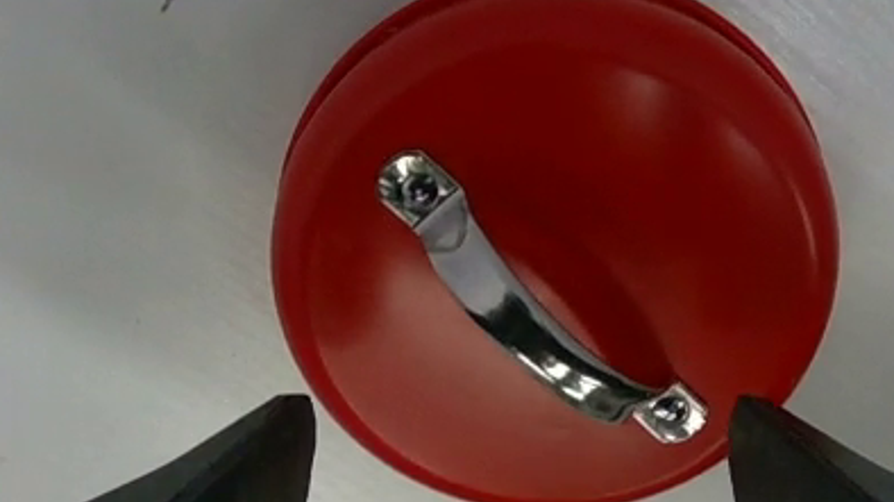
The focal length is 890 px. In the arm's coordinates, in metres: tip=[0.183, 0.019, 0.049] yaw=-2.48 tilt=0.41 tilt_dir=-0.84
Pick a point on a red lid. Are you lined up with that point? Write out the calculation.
Red lid: pixel (543, 112)
Where the gripper would land: (522, 363)
Error right in the image ≈ 0.004 m
Error up in the image ≈ 0.046 m
Image right, in the arm's axes = (cos(yaw), sin(yaw)) = (cos(-2.48), sin(-2.48)) = (-0.789, -0.614)
Image up, in the arm's axes = (-sin(yaw), cos(yaw)) = (0.614, -0.789)
Move = error right × image right + error up × image up = 0.004 × (-0.789, -0.614) + 0.046 × (0.614, -0.789) = (0.025, -0.039) m
New position = tip + move = (0.183, 0.019) + (0.025, -0.039) = (0.208, -0.020) m
Distance to move = √(0.025² + (-0.039)²) = 0.046 m
Lined up (within 0.02 m)? 0.046 ≥ 0.02, so no
